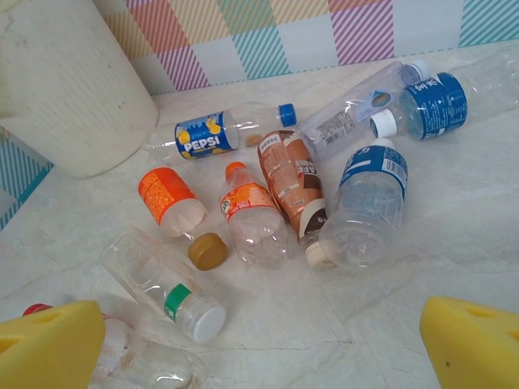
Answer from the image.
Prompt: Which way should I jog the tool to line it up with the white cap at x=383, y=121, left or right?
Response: Right.

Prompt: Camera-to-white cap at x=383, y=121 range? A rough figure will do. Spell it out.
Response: Thirty-five centimetres.

